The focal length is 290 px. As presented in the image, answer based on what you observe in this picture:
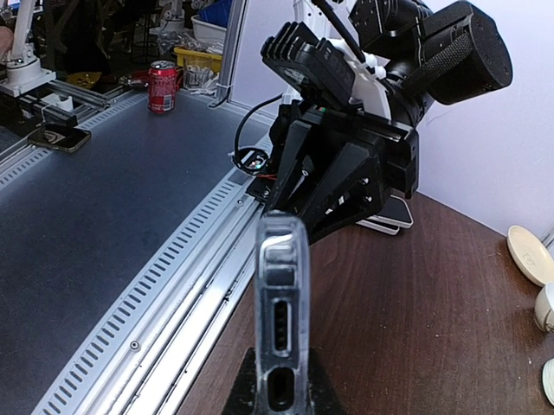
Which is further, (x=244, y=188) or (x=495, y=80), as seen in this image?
(x=244, y=188)

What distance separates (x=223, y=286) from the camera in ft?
1.176

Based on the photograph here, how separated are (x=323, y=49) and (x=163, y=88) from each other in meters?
0.557

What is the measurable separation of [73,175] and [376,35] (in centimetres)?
50.0

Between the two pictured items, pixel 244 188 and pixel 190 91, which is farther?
pixel 190 91

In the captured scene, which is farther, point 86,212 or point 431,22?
point 86,212

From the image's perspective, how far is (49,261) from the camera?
30.3cm

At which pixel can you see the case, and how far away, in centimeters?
(281, 293), 5.7 centimeters

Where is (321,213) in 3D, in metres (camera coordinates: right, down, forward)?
(0.025, 0.005, 0.182)

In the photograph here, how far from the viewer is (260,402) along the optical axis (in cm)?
6.1

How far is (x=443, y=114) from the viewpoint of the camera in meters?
0.557

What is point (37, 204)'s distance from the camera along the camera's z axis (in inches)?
14.08

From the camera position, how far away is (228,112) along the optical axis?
691mm

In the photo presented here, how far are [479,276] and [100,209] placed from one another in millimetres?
689

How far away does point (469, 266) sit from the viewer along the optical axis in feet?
1.613

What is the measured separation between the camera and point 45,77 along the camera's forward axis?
0.594 m

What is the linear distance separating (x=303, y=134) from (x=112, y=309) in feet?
0.947

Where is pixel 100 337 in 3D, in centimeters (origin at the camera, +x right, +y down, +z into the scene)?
(-20.2, 14.8, 26.3)
